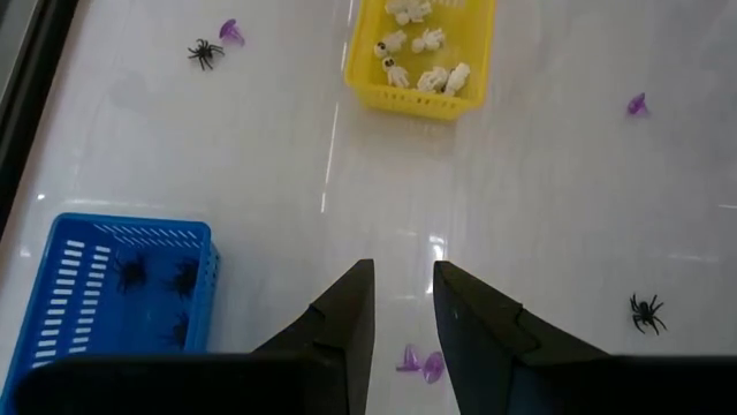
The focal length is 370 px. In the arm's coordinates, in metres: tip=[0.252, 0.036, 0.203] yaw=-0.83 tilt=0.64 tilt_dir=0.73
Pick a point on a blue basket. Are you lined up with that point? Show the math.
Blue basket: pixel (115, 287)
Spot straight below the gripper: (384, 306)
Error right in the image ≈ -0.219 m
Error up in the image ≈ 0.013 m
Image right, in the arm's axes = (cos(yaw), sin(yaw)) = (cos(-0.83), sin(-0.83)) = (0.675, -0.738)
Image up, in the arm's axes = (-sin(yaw), cos(yaw)) = (0.738, 0.675)
Move = error right × image right + error up × image up = -0.219 × (0.675, -0.738) + 0.013 × (0.738, 0.675) = (-0.138, 0.170) m
Goal = tip + move = (0.252, 0.036) + (-0.138, 0.170) = (0.114, 0.206) m
Distance to move = √((-0.138)² + 0.170²) = 0.219 m
Lined up (within 0.02 m)? 0.219 ≥ 0.02, so no
